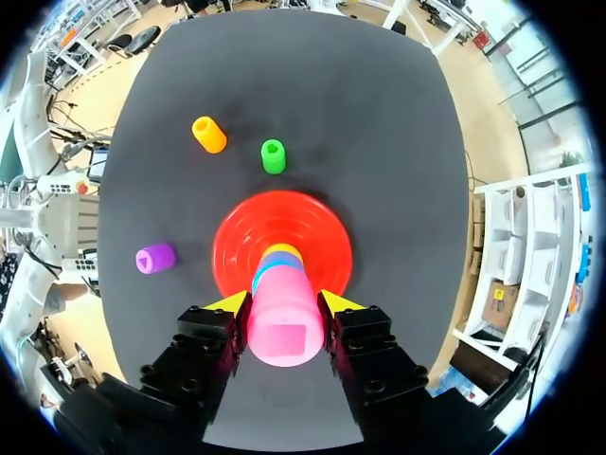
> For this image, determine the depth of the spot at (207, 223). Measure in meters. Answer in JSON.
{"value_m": 0.247}
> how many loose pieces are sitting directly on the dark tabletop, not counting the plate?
there are three loose pieces sitting on the tabletop.
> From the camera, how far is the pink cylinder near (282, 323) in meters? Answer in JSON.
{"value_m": 0.073}
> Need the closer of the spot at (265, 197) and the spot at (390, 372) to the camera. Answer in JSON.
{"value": "spot at (390, 372)"}
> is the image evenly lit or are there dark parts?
the middle is bright and clear, but the corners are black from the wide round lens view.
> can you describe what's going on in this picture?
a black gripper with yellow tips is holding a pink piece over a red plate on a dark table, with blue and yellow pieces lined up just beyond it. orange, green and purple pieces sit around the plate. the background looks like a lab or workshop, with robot arms on the left and white shelves on the right.
